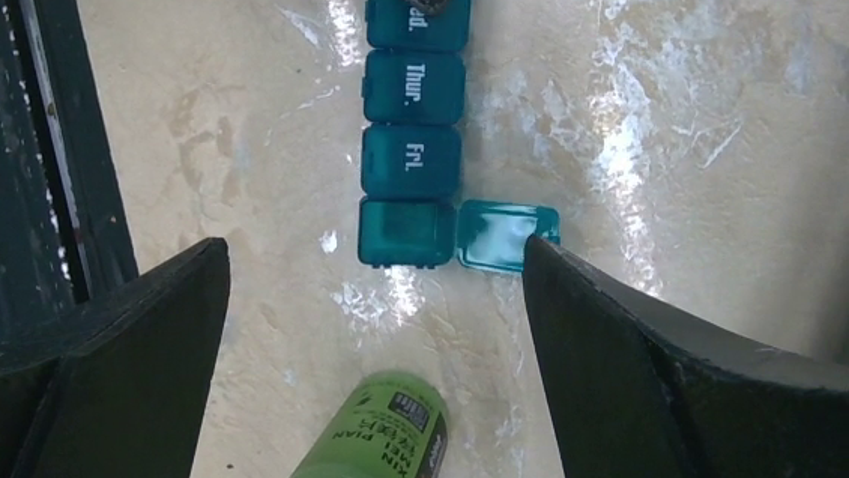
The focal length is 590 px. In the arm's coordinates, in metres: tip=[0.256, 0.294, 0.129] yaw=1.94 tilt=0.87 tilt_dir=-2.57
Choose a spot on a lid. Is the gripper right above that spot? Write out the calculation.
Lid: pixel (496, 230)
Spot straight below the gripper: (427, 219)
Offset right in the picture ≈ 0.026 m
Offset up in the picture ≈ -0.005 m
Picture right, in the arm's axes = (cos(yaw), sin(yaw)) = (cos(1.94), sin(1.94)) = (-0.361, 0.933)
Picture up, in the arm's axes = (-sin(yaw), cos(yaw)) = (-0.933, -0.361)
Move = offset right × picture right + offset up × picture up = 0.026 × (-0.361, 0.933) + (-0.005) × (-0.933, -0.361) = (-0.005, 0.026) m
New position = tip + move = (0.256, 0.294) + (-0.005, 0.026) = (0.251, 0.320) m
Length of the move = √((-0.005)² + 0.026²) = 0.026 m
Lined up (within 0.02 m)? 0.026 ≥ 0.02, so no
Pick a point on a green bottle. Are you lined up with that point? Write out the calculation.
Green bottle: pixel (365, 477)
Spot straight below the gripper: (427, 219)
Offset right in the picture ≈ -0.012 m
Offset up in the picture ≈ -0.079 m
Picture right, in the arm's axes = (cos(yaw), sin(yaw)) = (cos(1.94), sin(1.94)) = (-0.361, 0.933)
Picture up, in the arm's axes = (-sin(yaw), cos(yaw)) = (-0.933, -0.361)
Move = offset right × picture right + offset up × picture up = -0.012 × (-0.361, 0.933) + (-0.079) × (-0.933, -0.361) = (0.078, 0.017) m
New position = tip + move = (0.256, 0.294) + (0.078, 0.017) = (0.334, 0.311) m
Length of the move = √(0.078² + 0.017²) = 0.080 m
Lined up (within 0.02 m)? 0.080 ≥ 0.02, so no
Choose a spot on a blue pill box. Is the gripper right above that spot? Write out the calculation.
Blue pill box: pixel (400, 26)
Spot straight below the gripper: (427, 219)
Offset right in the picture ≈ -0.011 m
Offset up in the picture ≈ 0.074 m
Picture right, in the arm's axes = (cos(yaw), sin(yaw)) = (cos(1.94), sin(1.94)) = (-0.361, 0.933)
Picture up, in the arm's axes = (-sin(yaw), cos(yaw)) = (-0.933, -0.361)
Move = offset right × picture right + offset up × picture up = -0.011 × (-0.361, 0.933) + 0.074 × (-0.933, -0.361) = (-0.065, -0.037) m
New position = tip + move = (0.256, 0.294) + (-0.065, -0.037) = (0.191, 0.257) m
Length of the move = √((-0.065)² + (-0.037)²) = 0.075 m
Lined up (within 0.02 m)? 0.075 ≥ 0.02, so no
